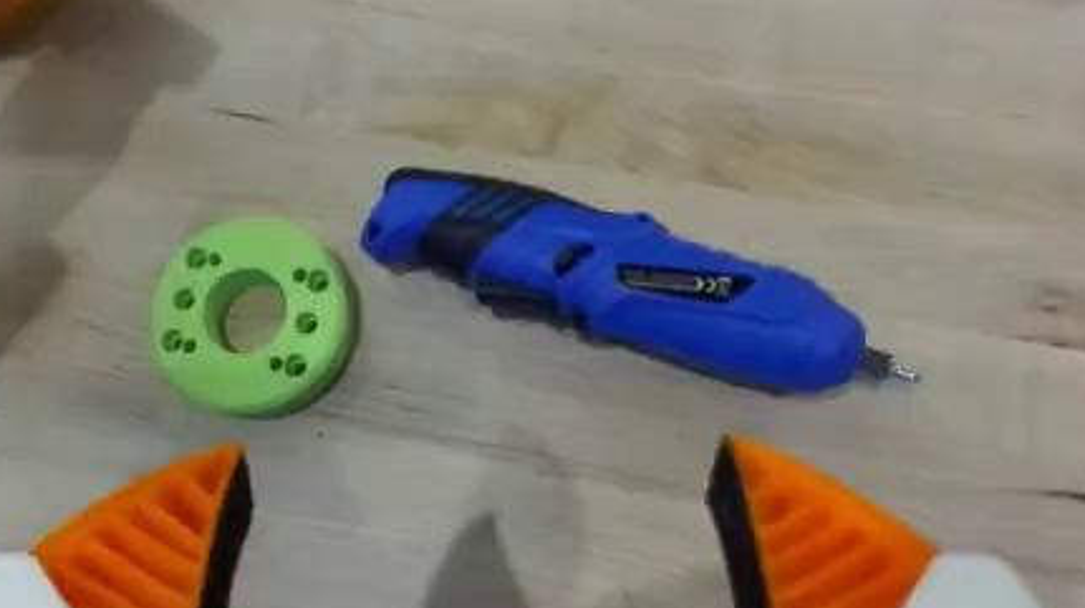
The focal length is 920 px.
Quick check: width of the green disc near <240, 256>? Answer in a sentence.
For the green disc near <240, 256>, the width is 9 centimeters.
